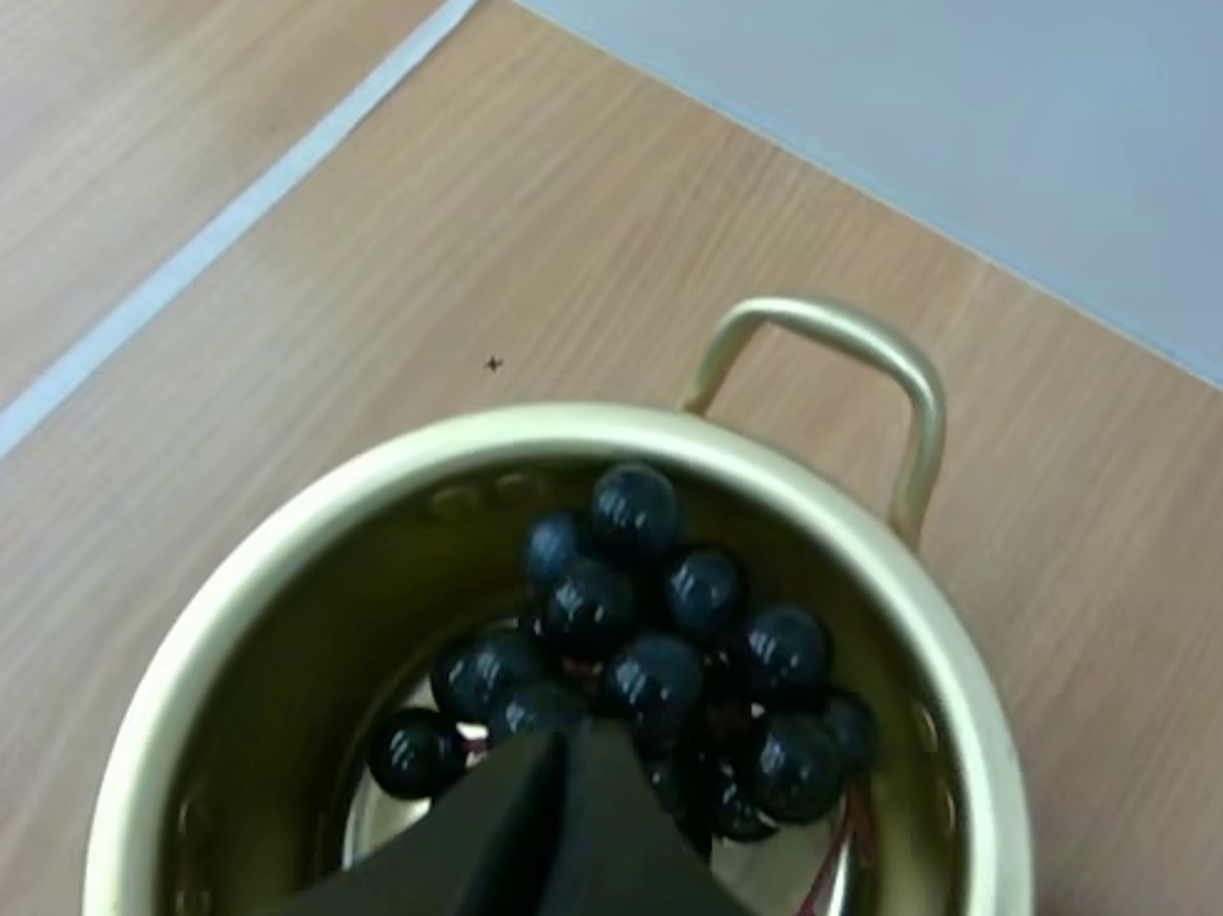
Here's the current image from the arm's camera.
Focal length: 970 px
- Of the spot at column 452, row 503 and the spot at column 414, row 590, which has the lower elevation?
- The spot at column 414, row 590
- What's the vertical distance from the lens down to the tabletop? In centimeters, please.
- 24.4 cm
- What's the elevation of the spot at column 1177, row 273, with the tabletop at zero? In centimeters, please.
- 0.0 cm
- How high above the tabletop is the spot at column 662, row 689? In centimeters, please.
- 7.3 cm
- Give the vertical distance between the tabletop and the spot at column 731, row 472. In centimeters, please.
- 7.8 cm
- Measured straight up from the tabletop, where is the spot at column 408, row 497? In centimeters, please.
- 7.0 cm
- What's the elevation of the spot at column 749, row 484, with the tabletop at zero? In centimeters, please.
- 7.7 cm
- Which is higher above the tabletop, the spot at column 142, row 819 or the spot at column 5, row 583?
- The spot at column 142, row 819
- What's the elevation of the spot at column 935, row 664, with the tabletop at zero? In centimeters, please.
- 7.6 cm
